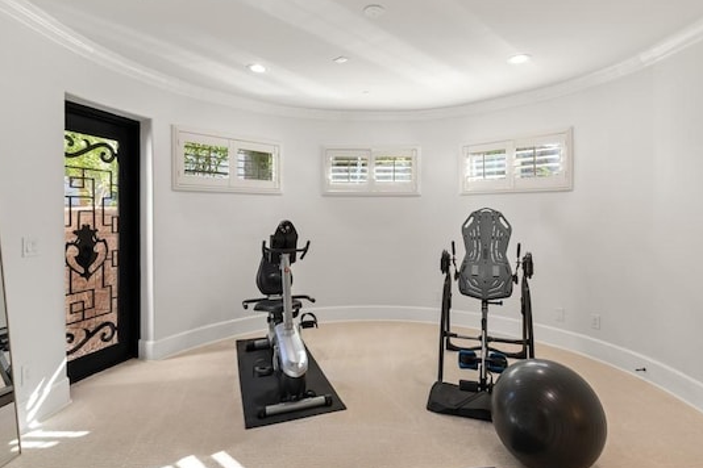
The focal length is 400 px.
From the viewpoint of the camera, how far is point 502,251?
3.00 m

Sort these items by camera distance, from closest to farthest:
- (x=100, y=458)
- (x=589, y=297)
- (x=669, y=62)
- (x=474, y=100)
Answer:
(x=100, y=458) < (x=669, y=62) < (x=589, y=297) < (x=474, y=100)

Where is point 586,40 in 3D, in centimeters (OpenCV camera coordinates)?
(178, -147, 288)

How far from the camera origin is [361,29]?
9.08 feet

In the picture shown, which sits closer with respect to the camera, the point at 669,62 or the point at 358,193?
the point at 669,62

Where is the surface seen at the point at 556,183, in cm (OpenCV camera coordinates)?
(212, -53, 400)

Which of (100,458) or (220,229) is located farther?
(220,229)

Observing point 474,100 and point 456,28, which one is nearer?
point 456,28

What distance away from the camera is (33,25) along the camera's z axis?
2642 millimetres

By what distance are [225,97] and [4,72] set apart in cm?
210

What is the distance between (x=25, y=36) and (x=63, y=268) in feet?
5.15

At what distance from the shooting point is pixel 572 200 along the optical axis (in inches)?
153

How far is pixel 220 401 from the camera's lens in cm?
305

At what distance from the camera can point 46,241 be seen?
2.82 meters

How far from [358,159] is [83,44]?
3.03m

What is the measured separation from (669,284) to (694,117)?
1.26 meters

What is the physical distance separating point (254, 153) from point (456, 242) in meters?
2.64

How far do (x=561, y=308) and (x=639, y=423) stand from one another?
5.20 feet

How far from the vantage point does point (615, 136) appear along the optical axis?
3.49 metres

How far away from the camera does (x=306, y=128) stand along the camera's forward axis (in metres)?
5.02

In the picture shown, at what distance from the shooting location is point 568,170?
12.8 feet

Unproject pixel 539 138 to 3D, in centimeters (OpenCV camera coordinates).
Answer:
(200, -102, 411)

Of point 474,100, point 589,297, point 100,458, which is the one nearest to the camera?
point 100,458
